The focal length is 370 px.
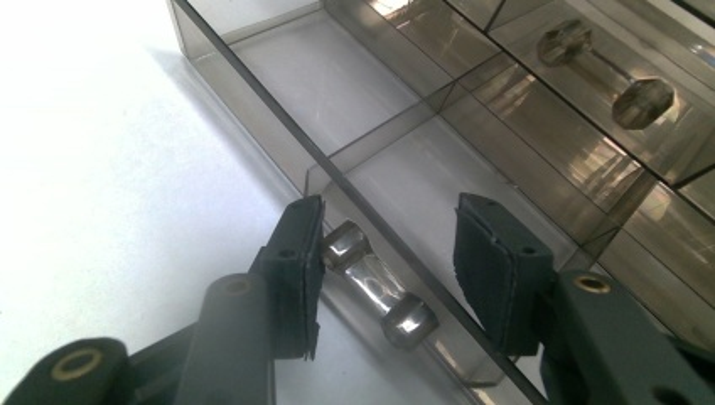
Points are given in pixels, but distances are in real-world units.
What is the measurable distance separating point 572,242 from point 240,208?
109 mm

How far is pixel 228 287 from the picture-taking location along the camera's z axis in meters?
0.06

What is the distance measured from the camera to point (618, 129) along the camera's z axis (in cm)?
10.3

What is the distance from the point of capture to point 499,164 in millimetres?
140

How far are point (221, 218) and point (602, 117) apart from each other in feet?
0.38

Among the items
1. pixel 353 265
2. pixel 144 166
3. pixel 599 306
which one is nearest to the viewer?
pixel 599 306

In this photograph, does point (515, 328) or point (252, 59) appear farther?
point (252, 59)

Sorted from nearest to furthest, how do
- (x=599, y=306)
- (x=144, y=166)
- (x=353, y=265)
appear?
(x=599, y=306) < (x=353, y=265) < (x=144, y=166)

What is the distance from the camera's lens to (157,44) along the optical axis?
0.14 meters

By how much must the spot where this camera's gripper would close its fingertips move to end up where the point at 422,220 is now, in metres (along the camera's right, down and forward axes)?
(0.013, 0.000, 0.012)

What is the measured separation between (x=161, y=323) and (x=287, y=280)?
51 millimetres

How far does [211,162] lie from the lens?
12.1 cm

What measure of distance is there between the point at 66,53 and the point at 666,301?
8.57 inches

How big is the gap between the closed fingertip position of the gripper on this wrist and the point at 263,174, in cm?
4.4

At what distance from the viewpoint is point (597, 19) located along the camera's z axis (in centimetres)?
9.4

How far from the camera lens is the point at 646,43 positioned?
0.09 metres

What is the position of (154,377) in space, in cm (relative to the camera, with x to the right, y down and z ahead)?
(-3.0, 2.6, 5.5)

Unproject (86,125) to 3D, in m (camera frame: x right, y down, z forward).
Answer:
(-0.088, -0.025, 0.118)

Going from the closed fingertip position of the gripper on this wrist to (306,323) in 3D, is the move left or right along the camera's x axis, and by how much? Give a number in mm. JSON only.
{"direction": "left", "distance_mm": 18}

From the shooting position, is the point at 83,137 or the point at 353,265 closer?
the point at 353,265

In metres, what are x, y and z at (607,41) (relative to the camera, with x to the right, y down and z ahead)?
(0.066, -0.042, 0.095)

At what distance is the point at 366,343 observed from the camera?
0.10 meters

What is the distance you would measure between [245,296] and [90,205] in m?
0.08

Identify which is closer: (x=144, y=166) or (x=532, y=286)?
(x=532, y=286)

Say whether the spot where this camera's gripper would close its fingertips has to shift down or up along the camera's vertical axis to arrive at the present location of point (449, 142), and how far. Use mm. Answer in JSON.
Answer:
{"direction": "up", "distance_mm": 30}

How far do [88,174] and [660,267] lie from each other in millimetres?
193

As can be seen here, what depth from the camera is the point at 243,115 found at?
0.13m
